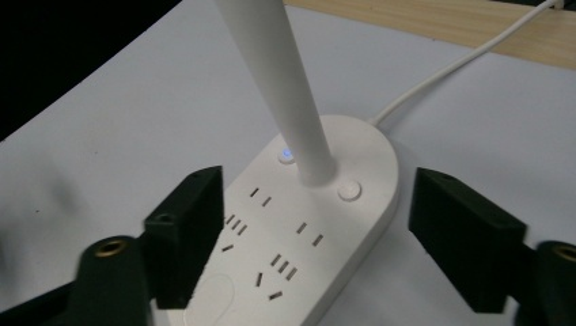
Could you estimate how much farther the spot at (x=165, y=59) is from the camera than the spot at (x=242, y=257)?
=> 21.8 cm
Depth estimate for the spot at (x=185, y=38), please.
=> 41.2 cm
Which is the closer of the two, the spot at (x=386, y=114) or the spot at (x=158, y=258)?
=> the spot at (x=158, y=258)
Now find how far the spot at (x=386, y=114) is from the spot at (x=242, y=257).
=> 15.1 cm
